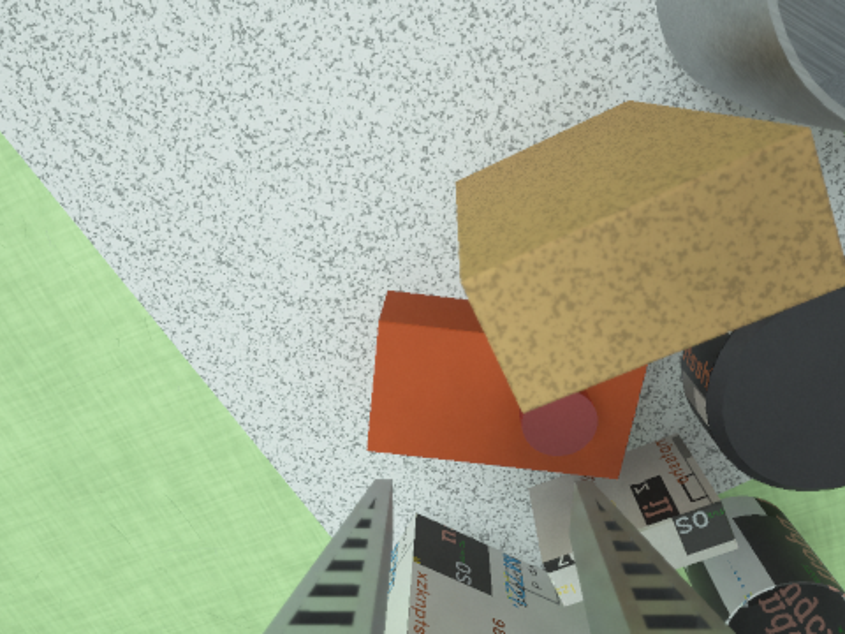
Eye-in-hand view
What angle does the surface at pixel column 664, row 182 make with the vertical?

Roughly 1 deg.

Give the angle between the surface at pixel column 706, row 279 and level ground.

Roughly 0 deg.

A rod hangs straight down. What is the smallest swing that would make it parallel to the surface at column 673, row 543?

Roughly 90 deg.

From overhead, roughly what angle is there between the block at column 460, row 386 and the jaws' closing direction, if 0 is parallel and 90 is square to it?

Roughly 7 deg.

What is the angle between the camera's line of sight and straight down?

Roughly 21 deg.

